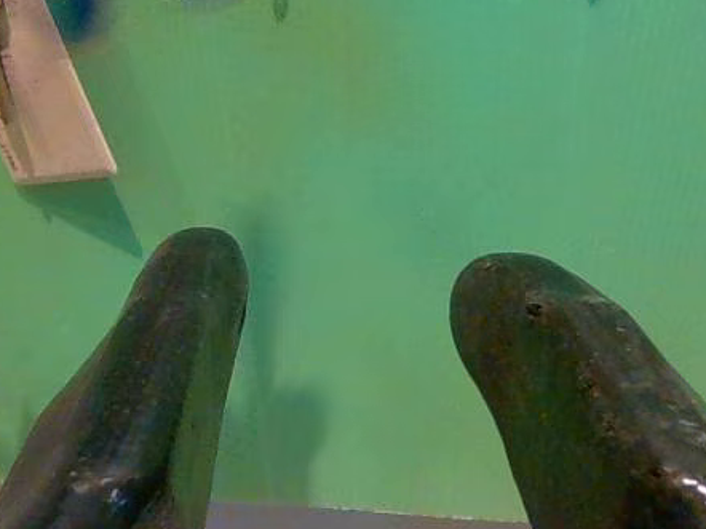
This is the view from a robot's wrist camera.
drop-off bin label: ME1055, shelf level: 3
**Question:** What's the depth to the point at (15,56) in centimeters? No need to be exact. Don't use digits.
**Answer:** Twenty centimetres.

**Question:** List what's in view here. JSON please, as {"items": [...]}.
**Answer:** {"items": ["two dark shiny gripper fingers", "pale tan flat-sided object", "blue object, partly in view", "green surface"]}

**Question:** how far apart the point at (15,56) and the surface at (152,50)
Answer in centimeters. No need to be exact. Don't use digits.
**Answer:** Five centimetres.

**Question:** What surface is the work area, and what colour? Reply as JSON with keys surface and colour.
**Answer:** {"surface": "smooth, flat surface", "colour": "green"}

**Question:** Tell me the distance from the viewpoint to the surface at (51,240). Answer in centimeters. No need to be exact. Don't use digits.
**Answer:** Twenty-five centimetres.

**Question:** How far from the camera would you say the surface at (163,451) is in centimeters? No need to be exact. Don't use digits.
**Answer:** Six centimetres.

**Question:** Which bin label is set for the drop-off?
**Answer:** ME1055

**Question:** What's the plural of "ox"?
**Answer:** Oxen

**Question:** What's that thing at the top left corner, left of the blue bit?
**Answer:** It's a pale tan, flat-sided piece that looks like part of a board or box, cut off by the frame.

